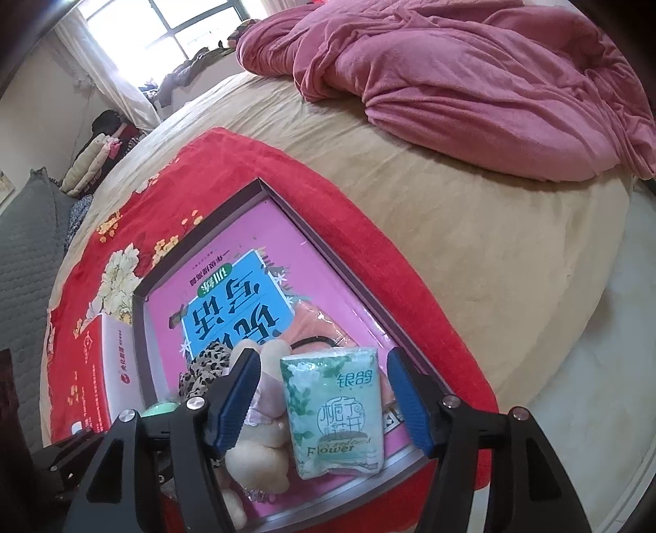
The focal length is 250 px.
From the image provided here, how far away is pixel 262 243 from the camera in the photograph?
25.3 cm

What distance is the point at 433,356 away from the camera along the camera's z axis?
0.513 feet

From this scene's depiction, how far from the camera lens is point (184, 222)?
34.5cm

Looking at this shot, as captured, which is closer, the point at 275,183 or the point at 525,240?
the point at 525,240

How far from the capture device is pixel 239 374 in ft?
0.312

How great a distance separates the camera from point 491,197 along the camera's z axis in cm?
20.3

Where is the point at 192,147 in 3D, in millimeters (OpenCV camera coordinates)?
(-333, -347, 494)

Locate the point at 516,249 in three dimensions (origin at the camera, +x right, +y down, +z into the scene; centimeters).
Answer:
(17.0, -3.4, 17.5)

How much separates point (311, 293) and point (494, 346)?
0.499ft

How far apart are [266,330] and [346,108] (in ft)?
1.333

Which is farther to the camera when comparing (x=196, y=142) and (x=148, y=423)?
(x=196, y=142)

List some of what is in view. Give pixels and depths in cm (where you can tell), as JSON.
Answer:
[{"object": "crumpled pink quilt", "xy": [471, 82]}, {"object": "green tissue pack", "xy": [334, 412], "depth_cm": 11.6}]

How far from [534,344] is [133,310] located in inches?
16.32

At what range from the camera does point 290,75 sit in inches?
24.66

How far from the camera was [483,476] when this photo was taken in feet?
0.398

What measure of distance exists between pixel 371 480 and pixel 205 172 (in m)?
0.507

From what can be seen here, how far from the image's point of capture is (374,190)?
24.7 centimetres

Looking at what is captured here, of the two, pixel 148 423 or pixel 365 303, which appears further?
pixel 365 303
